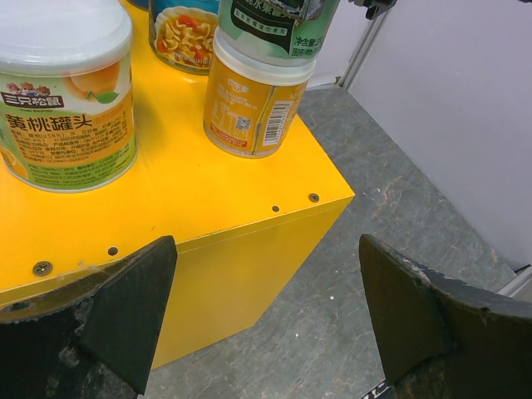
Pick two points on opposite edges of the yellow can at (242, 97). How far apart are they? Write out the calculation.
Actual span ≈ 6.1 cm
Opposite edges: (208, 86), (295, 114)
Apparent span = √((295 - 208)² + (114 - 86)²) = 91 px
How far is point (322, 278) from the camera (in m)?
0.596
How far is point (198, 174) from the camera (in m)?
0.218
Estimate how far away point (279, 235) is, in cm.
24.4
